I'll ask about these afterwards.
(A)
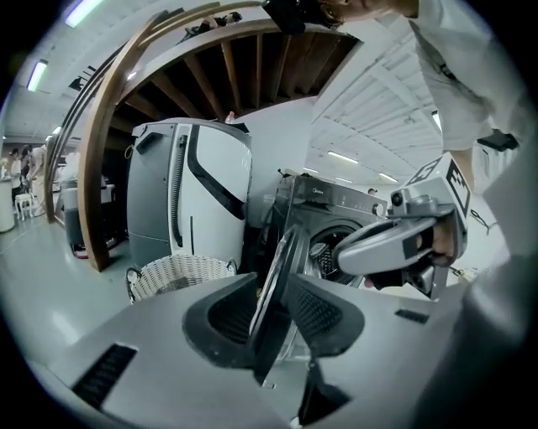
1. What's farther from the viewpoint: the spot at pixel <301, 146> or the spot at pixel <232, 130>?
the spot at pixel <301, 146>
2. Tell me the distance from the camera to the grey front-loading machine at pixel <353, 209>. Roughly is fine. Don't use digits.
fifty-four centimetres
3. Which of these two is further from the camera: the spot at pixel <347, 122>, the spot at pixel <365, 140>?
the spot at pixel <365, 140>
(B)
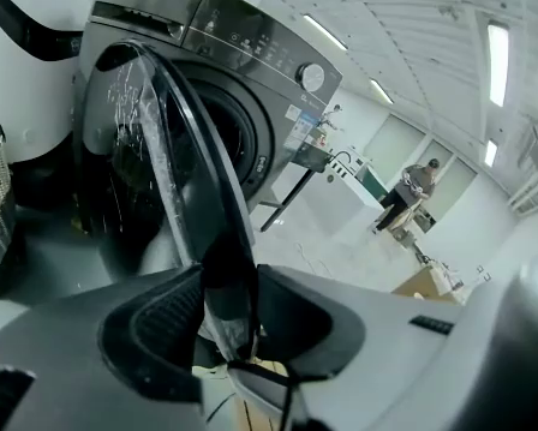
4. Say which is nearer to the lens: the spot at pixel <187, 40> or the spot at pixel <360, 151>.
the spot at pixel <187, 40>
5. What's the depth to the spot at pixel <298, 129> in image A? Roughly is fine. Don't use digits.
one hundred seventy-eight centimetres
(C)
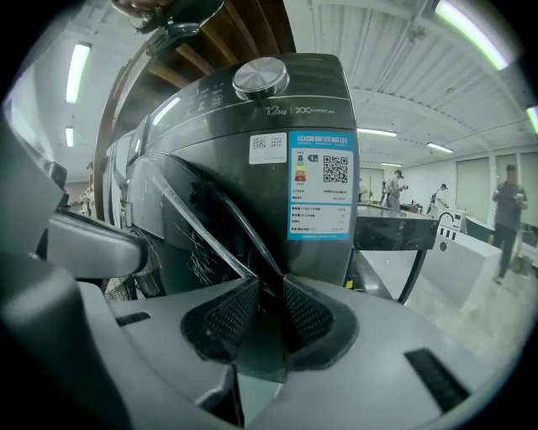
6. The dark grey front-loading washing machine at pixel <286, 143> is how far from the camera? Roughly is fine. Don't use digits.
twelve centimetres
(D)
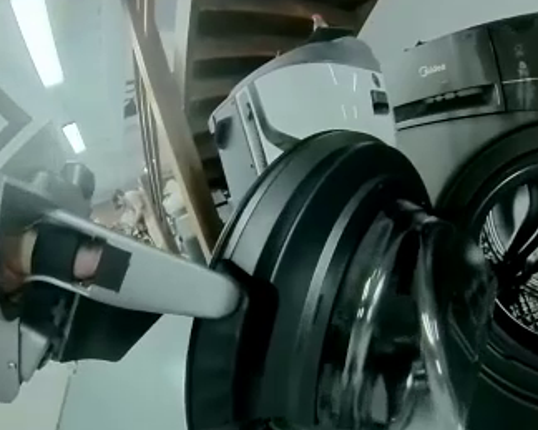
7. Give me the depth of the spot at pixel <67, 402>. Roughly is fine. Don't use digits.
eighty-five centimetres
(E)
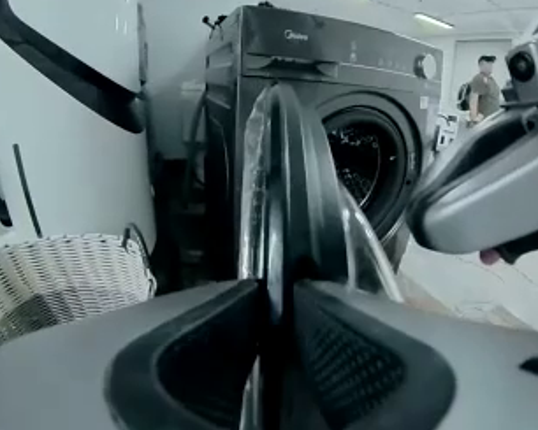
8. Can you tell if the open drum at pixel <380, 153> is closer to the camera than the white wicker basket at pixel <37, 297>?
no
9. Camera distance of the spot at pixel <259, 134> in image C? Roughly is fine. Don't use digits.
twelve centimetres
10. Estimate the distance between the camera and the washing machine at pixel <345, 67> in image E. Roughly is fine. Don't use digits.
forty-eight centimetres
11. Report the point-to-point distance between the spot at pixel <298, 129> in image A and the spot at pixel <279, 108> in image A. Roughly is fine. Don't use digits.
forty-four centimetres
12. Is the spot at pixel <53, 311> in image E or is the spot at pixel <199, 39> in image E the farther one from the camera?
the spot at pixel <199, 39> in image E
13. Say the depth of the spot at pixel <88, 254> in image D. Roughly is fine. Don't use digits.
ten centimetres
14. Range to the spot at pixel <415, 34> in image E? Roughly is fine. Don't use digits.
four hundred seventy-two centimetres
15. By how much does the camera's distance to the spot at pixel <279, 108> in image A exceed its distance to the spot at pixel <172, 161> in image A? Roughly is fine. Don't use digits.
one hundred sixteen centimetres
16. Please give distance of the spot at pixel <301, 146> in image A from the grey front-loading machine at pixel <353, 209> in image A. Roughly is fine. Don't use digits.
one hundred seventy-three centimetres
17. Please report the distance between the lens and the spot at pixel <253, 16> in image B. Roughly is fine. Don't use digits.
twenty-two centimetres
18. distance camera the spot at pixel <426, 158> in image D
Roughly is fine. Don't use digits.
forty-two centimetres
